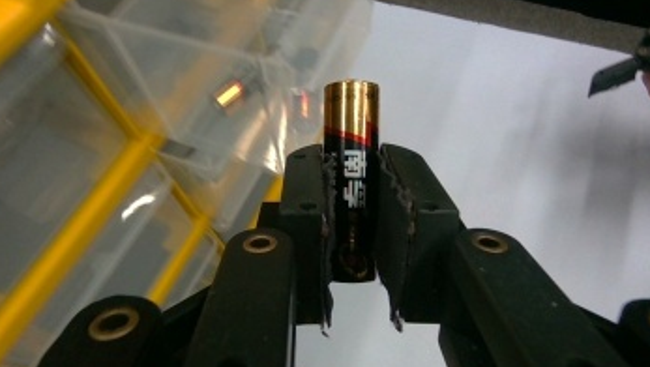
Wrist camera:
> If you measured from the camera, would pixel (474, 150) or the battery seen at (349, 143) be closer?
The battery seen at (349, 143), I think.
> Identify whichever of pixel (615, 40) and pixel (162, 145) lies farther from the camera.
Pixel (615, 40) lies farther out.
> how much behind pixel (261, 70) is pixel (592, 291)
Around 24.4cm deeper.
> Please determine how far apart the battery seen at (349, 143) and pixel (162, 145) are.
Roughly 16.1cm.
